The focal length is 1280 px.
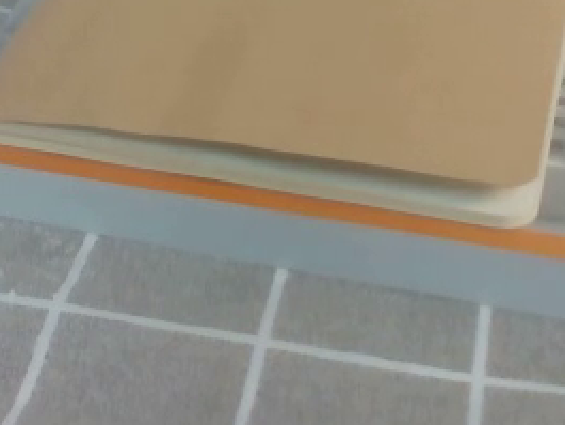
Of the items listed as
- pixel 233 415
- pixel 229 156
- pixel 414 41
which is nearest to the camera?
pixel 233 415

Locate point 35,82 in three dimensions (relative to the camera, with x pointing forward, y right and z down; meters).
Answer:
(0.316, -0.061, -0.032)

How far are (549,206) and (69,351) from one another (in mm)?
112

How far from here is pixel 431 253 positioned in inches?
11.42

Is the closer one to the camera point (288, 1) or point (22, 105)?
point (22, 105)

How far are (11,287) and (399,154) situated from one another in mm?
95

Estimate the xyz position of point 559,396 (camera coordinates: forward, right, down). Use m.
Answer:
(0.276, 0.058, 0.039)

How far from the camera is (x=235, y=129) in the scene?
297mm

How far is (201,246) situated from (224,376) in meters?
0.039

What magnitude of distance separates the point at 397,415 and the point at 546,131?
7.5 cm

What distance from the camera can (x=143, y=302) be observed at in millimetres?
294

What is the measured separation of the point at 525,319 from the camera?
29.2cm

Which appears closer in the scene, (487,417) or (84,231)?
(487,417)

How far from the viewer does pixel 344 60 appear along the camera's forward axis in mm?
315

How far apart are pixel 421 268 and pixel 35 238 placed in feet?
0.305

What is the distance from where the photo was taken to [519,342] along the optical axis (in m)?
0.287

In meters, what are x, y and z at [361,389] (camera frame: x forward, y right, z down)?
(0.277, 0.017, 0.038)

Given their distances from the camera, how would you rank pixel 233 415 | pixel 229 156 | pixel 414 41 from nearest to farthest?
pixel 233 415
pixel 229 156
pixel 414 41

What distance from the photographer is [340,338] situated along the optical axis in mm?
287

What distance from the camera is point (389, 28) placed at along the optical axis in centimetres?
32.5

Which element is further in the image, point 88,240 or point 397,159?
point 88,240

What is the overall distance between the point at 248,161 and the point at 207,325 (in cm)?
3.9

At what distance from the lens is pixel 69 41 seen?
0.328 meters
